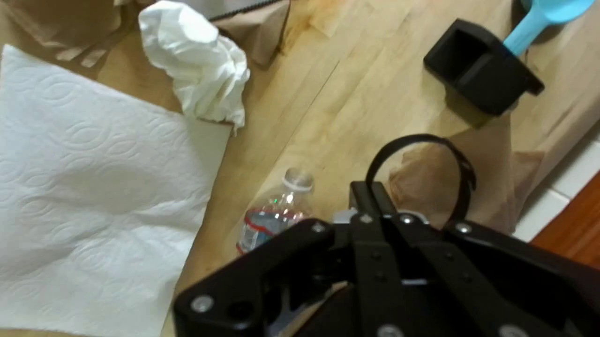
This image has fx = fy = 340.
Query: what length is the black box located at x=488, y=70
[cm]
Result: 8.9 cm
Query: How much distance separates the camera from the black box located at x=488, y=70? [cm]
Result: 28.9 cm
